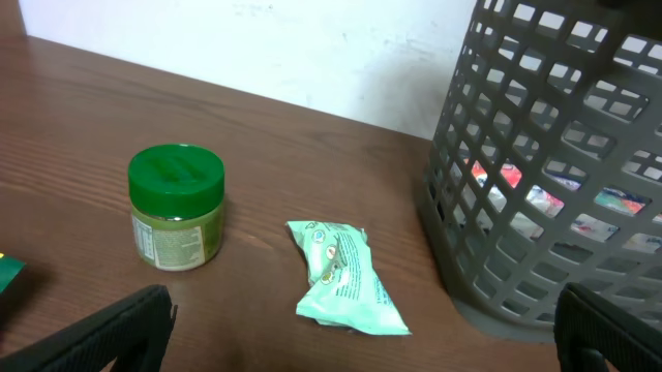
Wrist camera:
Question: What distance separates the mint green packet at (345, 300) from the camera? Don't use digits.
Answer: twenty-four centimetres

Question: Is the mint-green packet at (10, 265) less than 50 centimetres from the gripper's fingertips?
Answer: yes

Question: how far from the green-lidded jar at (178, 169) are the gripper tips right now
Don't use digits.
Answer: nineteen centimetres

